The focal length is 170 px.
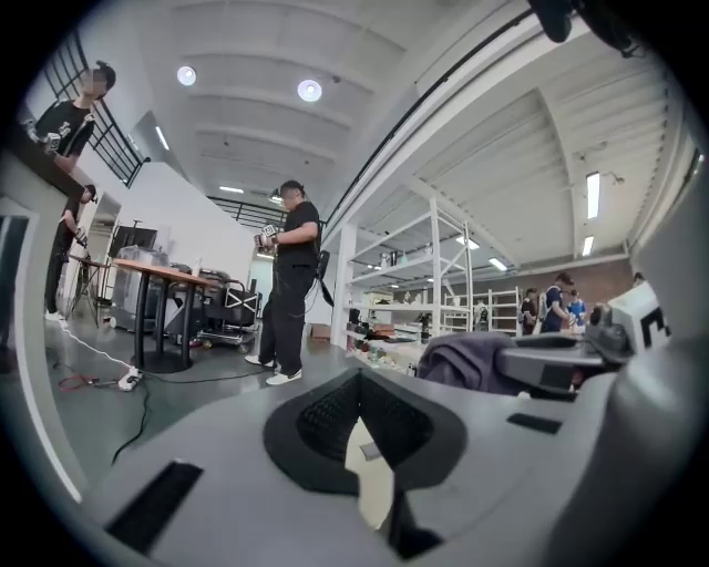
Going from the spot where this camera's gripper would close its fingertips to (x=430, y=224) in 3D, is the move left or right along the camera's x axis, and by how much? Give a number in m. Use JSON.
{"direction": "right", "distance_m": 0.740}

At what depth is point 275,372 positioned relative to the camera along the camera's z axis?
134.0 centimetres

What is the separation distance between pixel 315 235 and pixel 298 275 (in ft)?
1.084

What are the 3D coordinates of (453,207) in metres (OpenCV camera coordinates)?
(1.692, -1.358, 2.509)

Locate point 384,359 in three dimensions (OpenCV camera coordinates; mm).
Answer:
(418, 1080, 2298)

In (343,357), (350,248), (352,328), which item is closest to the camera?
(343,357)

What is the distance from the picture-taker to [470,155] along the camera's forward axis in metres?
1.592

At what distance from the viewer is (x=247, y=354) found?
5.378ft

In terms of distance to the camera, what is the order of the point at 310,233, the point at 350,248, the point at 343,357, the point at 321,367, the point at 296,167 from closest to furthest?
1. the point at 310,233
2. the point at 321,367
3. the point at 343,357
4. the point at 350,248
5. the point at 296,167

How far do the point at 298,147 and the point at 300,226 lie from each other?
542.9 centimetres

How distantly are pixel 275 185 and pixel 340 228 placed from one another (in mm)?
5101

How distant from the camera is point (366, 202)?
2.516 m

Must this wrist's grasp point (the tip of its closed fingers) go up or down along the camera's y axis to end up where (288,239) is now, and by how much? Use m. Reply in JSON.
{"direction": "up", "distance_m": 0.387}

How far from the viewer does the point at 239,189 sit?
19.759 ft

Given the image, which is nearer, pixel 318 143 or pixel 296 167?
pixel 318 143

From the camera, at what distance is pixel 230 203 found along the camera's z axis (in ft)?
14.872

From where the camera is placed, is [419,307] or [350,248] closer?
[419,307]

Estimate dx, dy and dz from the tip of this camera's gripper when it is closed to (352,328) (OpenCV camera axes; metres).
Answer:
(-0.062, 0.624, 2.471)

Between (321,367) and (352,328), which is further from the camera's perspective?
(352,328)

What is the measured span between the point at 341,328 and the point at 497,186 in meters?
3.533

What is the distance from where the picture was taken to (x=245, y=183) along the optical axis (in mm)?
5749

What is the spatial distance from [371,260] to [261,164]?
594.9cm

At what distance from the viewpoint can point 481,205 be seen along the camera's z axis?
244.8 centimetres

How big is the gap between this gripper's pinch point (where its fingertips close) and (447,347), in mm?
97

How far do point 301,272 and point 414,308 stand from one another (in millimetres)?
997

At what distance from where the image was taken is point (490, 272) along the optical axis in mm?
4917

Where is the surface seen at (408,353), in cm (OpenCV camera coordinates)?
(47.0, 62.0, 141.3)
